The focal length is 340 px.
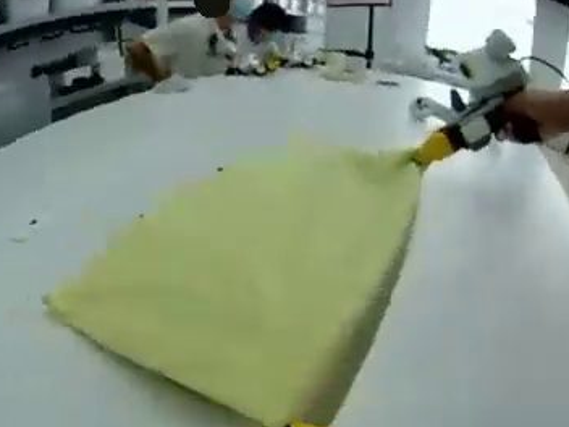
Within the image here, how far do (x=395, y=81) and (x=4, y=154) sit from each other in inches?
54.92

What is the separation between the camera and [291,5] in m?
3.662

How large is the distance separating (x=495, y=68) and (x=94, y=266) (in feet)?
1.479

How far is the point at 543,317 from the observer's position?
0.664 feet

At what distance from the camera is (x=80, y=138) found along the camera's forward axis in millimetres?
608

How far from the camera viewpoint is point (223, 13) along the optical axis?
1.303 m

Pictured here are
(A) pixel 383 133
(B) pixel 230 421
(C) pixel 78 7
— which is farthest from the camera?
(C) pixel 78 7

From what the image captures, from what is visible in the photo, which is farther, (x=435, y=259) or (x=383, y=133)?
(x=383, y=133)

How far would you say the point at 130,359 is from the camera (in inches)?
6.70

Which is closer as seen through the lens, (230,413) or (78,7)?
(230,413)

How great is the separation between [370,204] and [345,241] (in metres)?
0.074

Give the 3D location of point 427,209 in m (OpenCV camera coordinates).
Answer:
(0.149, -0.008, 0.338)

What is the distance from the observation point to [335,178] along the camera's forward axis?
379 millimetres

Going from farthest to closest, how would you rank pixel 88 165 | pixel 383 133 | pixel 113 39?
pixel 113 39, pixel 383 133, pixel 88 165

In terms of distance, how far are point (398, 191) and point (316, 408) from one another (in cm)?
26.5

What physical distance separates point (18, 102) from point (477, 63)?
1.929m

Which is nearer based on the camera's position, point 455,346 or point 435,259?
point 455,346

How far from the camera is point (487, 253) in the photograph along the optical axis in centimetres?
27.4

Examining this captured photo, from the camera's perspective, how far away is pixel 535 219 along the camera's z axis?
344mm

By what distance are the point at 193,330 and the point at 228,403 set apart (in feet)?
0.178

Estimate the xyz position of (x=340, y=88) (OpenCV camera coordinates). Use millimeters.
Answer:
(174, -397, 1021)

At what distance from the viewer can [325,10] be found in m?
4.505

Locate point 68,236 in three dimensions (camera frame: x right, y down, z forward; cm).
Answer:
(-21.0, 1.5, 28.8)
